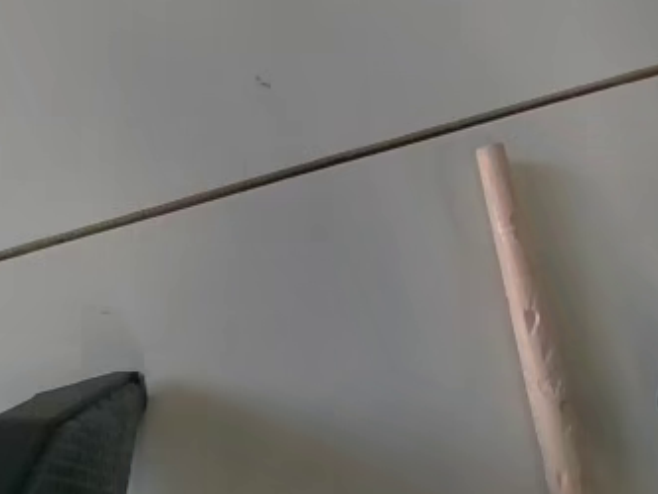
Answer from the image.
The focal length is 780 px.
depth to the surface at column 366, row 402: 10.5 centimeters
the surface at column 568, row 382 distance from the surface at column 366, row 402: 2.9 centimeters
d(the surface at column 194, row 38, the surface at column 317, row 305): 4.7 centimeters
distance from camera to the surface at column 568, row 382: 10.9 centimeters
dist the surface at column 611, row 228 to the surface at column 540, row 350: 2.4 centimeters
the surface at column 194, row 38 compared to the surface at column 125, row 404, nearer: the surface at column 125, row 404
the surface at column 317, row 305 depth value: 11.0 centimeters
